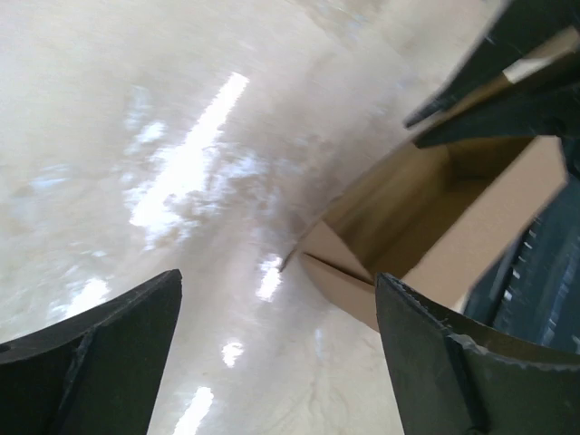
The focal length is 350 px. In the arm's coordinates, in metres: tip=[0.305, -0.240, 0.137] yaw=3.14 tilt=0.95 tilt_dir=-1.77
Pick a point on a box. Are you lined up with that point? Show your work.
Box: at (405, 217)
Where the gripper would land, going straight down: (237, 265)
Offset right in the picture ≈ 0.139 m
Offset up in the picture ≈ 0.040 m
Picture right, in the arm's axes = (cos(yaw), sin(yaw)) = (cos(3.14), sin(3.14)) = (-1.000, 0.002)
Picture up, in the arm's axes = (-sin(yaw), cos(yaw)) = (-0.002, -1.000)
Move = offset right × picture right + offset up × picture up = 0.139 × (-1.000, 0.002) + 0.040 × (-0.002, -1.000) = (-0.139, -0.040) m
Target = tip + move = (0.305, -0.240) + (-0.139, -0.040) = (0.166, -0.280) m
Distance to move = √((-0.139)² + (-0.040)²) = 0.145 m
Lined up (within 0.02 m)? 0.145 ≥ 0.02, so no
